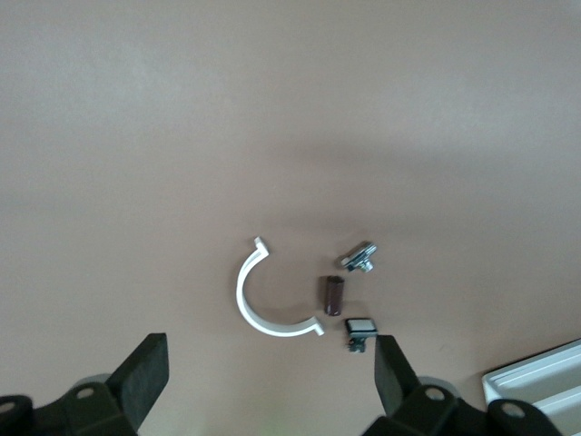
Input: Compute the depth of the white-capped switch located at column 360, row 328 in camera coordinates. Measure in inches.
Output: 23.7
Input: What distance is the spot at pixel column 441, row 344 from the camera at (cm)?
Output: 65.9
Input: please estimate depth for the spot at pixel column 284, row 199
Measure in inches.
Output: 21.4
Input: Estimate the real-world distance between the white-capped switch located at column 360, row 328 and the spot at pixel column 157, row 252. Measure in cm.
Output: 35.8
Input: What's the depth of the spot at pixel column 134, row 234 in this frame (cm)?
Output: 53.3
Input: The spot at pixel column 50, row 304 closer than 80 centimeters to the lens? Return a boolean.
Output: true
